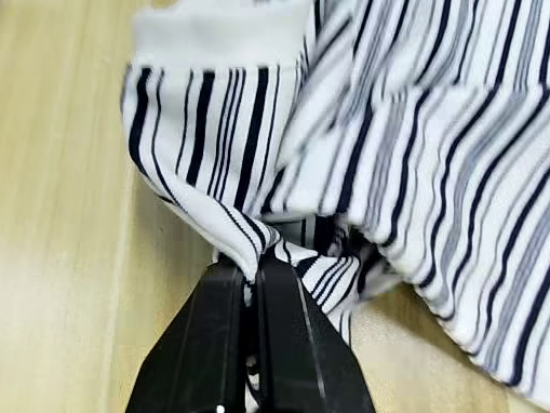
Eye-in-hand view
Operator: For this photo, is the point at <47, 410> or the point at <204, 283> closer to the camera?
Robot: The point at <204, 283>
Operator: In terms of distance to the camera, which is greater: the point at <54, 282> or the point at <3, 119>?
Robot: The point at <3, 119>
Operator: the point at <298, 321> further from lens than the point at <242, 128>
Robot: Nope
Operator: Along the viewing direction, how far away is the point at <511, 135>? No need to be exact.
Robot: 130 mm
